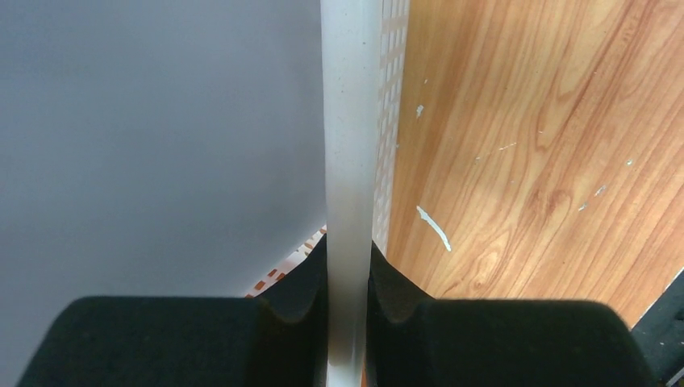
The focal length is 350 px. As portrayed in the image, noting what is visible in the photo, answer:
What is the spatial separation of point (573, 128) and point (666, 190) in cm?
4.5

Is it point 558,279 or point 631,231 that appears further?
point 558,279

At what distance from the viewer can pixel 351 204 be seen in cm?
8.8

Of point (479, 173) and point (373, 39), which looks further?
point (479, 173)

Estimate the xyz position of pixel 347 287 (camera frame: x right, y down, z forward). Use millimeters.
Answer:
(0, 26, 98)

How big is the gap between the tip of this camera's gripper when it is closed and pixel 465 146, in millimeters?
85

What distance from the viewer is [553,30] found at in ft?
0.476

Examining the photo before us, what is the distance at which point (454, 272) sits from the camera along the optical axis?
21.9 centimetres

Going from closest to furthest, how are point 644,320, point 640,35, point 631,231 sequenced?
point 640,35 < point 631,231 < point 644,320

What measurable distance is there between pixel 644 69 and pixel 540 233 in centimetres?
8.4

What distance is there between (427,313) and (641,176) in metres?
0.165

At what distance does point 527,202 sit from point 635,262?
5.4cm

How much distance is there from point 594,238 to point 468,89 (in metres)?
0.096

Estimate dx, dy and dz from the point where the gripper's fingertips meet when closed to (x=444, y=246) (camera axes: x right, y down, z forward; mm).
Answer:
(60, 12, 66)

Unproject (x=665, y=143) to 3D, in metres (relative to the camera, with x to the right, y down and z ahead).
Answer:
(0.130, -0.022, 0.141)

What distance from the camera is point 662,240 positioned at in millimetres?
154

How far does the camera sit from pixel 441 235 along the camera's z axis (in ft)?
0.698

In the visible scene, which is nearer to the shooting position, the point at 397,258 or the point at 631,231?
the point at 631,231

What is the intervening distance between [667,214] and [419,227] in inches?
4.65

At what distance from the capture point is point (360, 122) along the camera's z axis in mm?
81

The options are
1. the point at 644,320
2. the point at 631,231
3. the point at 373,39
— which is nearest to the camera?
the point at 373,39

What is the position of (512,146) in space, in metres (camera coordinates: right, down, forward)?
(0.082, -0.025, 0.172)

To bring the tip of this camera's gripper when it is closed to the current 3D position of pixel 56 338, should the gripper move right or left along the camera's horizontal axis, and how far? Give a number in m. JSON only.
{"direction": "left", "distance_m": 0.026}

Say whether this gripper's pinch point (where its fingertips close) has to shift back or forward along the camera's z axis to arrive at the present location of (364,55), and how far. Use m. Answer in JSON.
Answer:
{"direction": "back", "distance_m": 0.075}

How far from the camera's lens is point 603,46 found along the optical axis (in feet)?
0.455

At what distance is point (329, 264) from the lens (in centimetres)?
9.8

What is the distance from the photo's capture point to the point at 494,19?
15.5cm
